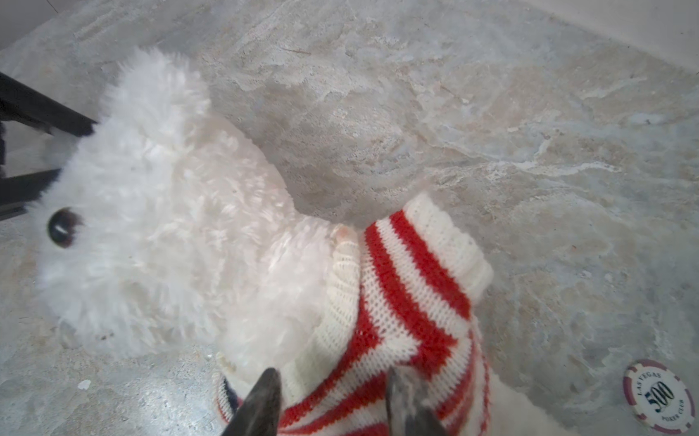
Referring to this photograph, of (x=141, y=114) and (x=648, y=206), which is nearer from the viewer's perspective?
(x=141, y=114)

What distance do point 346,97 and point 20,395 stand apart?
0.370 m

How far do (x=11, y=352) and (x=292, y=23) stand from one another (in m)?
0.415

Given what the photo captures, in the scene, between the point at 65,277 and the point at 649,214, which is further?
the point at 649,214

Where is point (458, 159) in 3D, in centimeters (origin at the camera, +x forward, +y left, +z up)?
(27.9, -10.4, 5.2)

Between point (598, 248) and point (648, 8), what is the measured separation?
0.917 feet

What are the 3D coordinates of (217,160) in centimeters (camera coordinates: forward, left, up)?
(11.9, 5.9, 2.4)

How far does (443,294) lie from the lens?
10.8 cm

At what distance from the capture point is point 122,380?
0.196 m

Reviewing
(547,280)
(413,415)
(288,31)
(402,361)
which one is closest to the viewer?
(413,415)

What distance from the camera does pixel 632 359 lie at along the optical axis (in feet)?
0.706

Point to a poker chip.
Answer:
[659,397]

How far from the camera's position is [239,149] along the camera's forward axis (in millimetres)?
129

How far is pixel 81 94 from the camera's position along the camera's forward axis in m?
0.305

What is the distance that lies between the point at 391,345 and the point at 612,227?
25.7cm

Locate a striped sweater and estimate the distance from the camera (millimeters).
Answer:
(410, 302), 107 millimeters

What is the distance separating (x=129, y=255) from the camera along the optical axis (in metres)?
0.108

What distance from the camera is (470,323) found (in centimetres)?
11.2

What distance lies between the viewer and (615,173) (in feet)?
0.906
